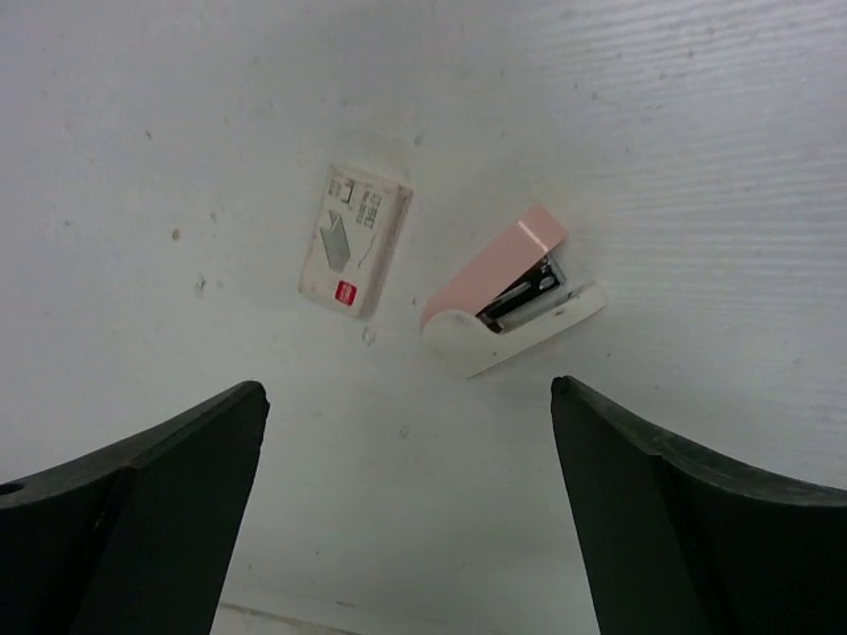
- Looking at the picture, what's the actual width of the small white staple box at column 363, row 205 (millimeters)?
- 32 millimeters
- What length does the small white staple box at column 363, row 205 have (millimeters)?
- 55 millimeters
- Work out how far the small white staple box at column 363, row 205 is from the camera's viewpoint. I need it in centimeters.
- 20.2 centimeters
